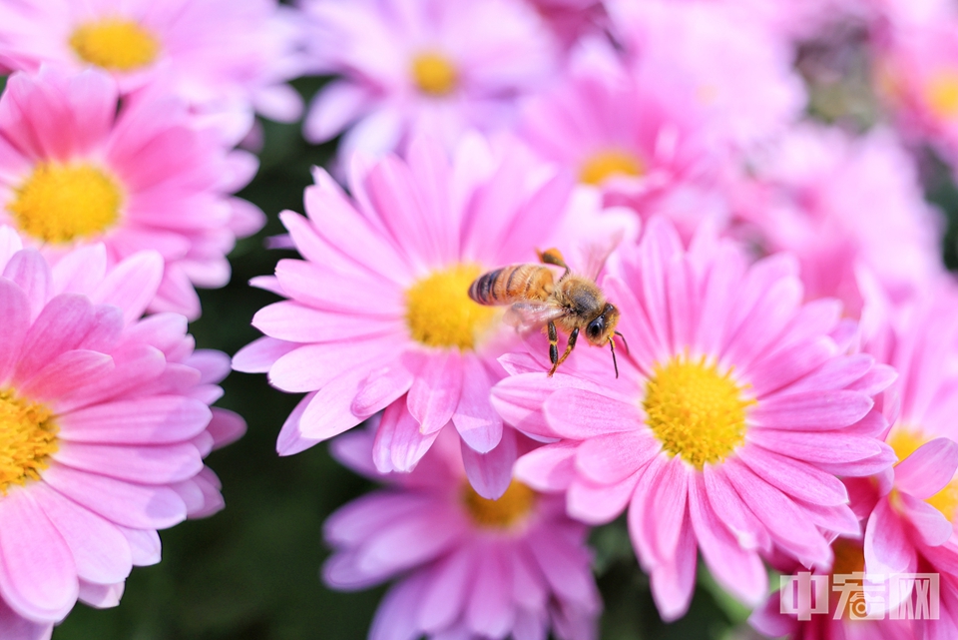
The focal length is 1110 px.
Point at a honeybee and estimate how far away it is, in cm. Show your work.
Location: (551, 303)
Edges: (483, 275), (625, 338)
Size in the image = sqrt((625 - 483)**2 + (338 - 275)**2) = 155 px
True size ~ 1.5 cm
Distance = focal length * true size / size in the image = 1110 * 1.5 / 155 = 10.7 cm
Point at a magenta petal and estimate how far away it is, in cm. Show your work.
Location: (119, 498)
Edges: (43, 476), (185, 518)
Size in the image = sqrt((185 - 43)**2 + (518 - 476)**2) = 148 px
True size ~ 1.3 cm
Distance = focal length * true size / size in the image = 1110 * 1.3 / 148 = 9.8 cm
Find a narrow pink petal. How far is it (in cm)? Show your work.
Location: (137, 421)
Edges: (59, 425), (211, 415)
Size in the image = sqrt((211 - 59)**2 + (425 - 415)**2) = 152 px
True size ~ 1.4 cm
Distance = focal length * true size / size in the image = 1110 * 1.4 / 152 = 10.2 cm
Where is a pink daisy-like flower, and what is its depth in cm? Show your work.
Location: (709, 418)
Edges: (502, 358), (888, 463)
Size in the image = sqrt((888 - 502)**2 + (463 - 358)**2) = 400 px
True size ~ 3.8 cm
Distance = focal length * true size / size in the image = 1110 * 3.8 / 400 = 10.5 cm
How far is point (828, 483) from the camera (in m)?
0.099
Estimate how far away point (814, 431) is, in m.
0.104
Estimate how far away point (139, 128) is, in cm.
11.5
